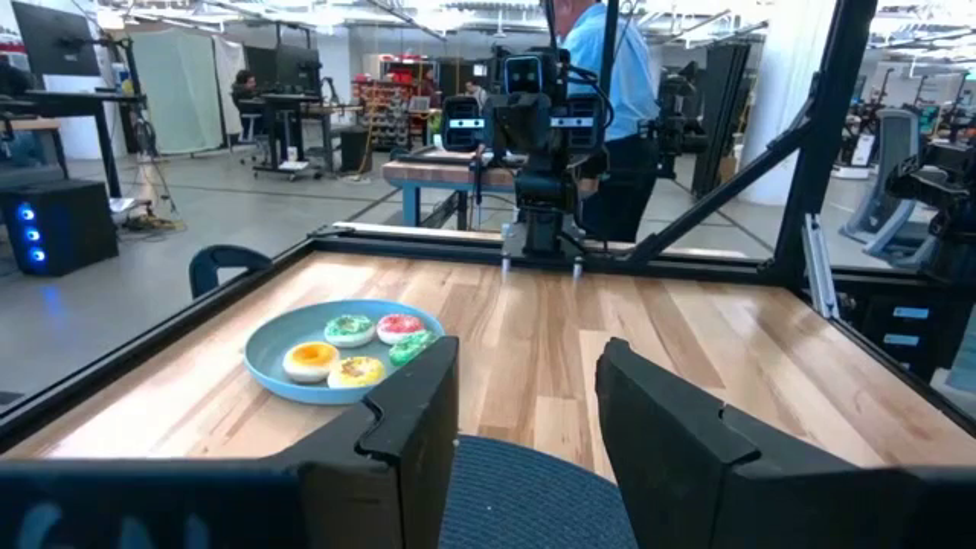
The along-axis distance from the fingertips to the tiny yellow-iced donut at column 360, row 371 works out to 28cm.
The along-axis distance from the fingertips to the tiny green donut at column 346, row 325 works out to 37cm.
The off-center distance of the tiny green donut at column 346, row 325 from the gripper centerline is 16cm to the left.
To aim the arm at the tiny yellow-iced donut at column 360, row 371, jog it 13cm to the left and 17cm down.
